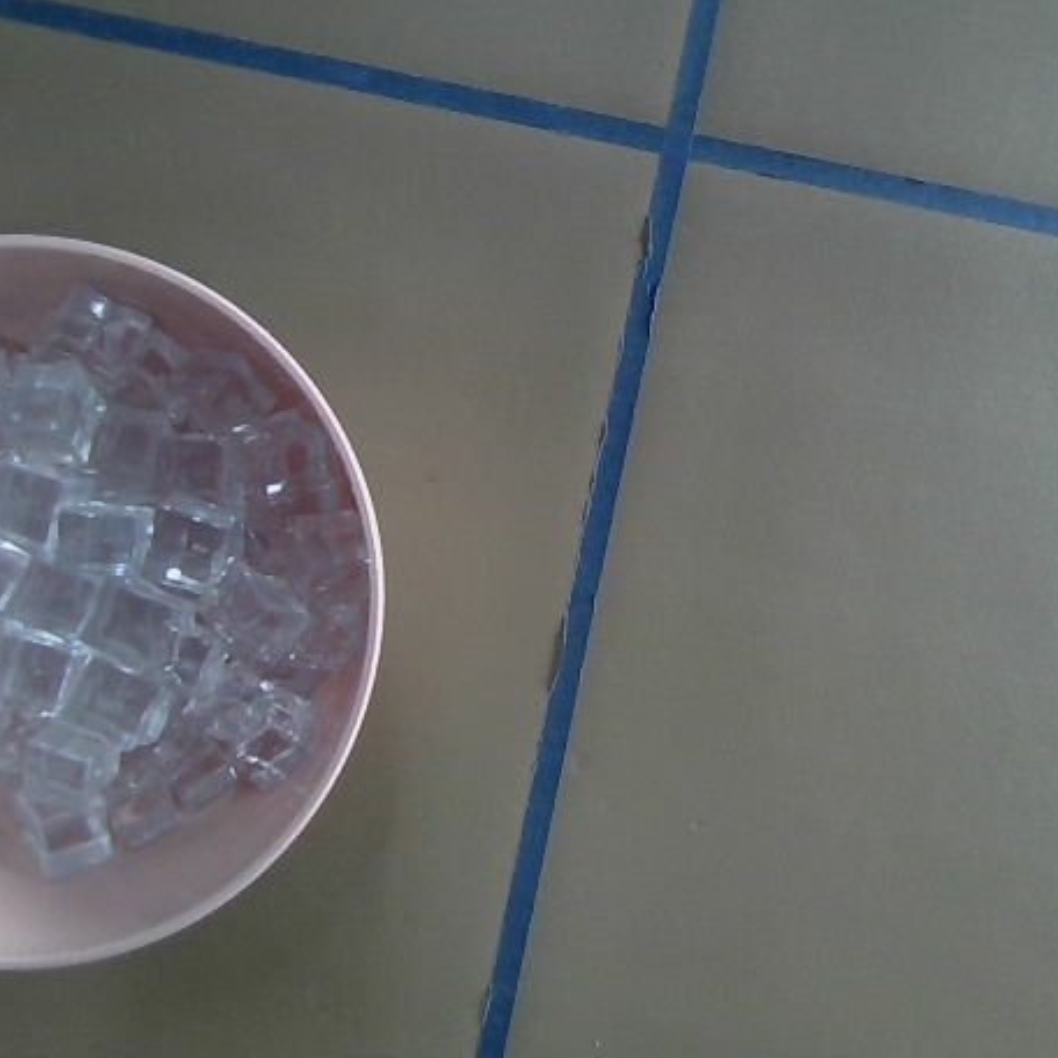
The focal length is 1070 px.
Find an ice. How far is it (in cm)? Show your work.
Position in the image: (103, 537)
Edge pixels: (54, 533), (147, 542)
Size in the image = √((147 − 54)² + (542 − 533)²) = 93 px
Real size ≈ 2.8 cm
Distance = focal length × real size / size in the image = 1070 × 2.8 / 93 = 32.2 cm
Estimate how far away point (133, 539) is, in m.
0.331
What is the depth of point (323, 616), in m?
0.342
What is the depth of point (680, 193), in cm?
39.8
